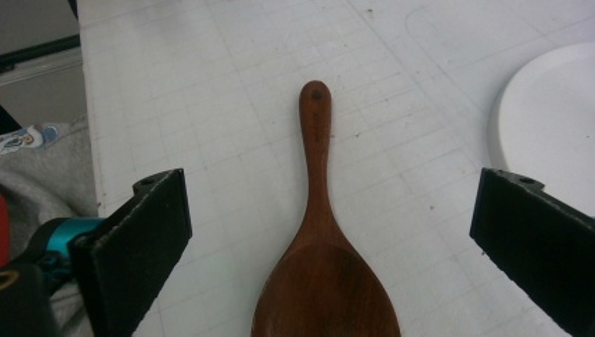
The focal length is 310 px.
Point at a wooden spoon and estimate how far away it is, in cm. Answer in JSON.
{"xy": [324, 298], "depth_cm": 16.1}
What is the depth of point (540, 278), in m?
0.07
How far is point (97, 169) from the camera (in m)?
0.22
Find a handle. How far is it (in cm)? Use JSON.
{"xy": [315, 94], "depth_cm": 22.2}
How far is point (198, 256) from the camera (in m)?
0.18
